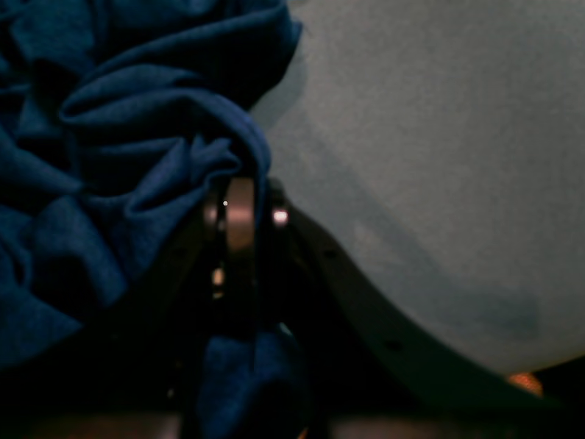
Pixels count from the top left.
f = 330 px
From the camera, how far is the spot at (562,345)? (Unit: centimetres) Looks like 12.0cm.
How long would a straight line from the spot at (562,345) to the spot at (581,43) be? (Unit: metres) I get 0.115m.
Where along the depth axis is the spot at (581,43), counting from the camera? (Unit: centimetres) The depth is 14.1cm.
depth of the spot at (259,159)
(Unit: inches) Its depth is about 4.4in.
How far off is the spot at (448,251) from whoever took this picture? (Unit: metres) Depth: 0.130m.
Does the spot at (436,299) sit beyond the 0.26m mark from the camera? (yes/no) No
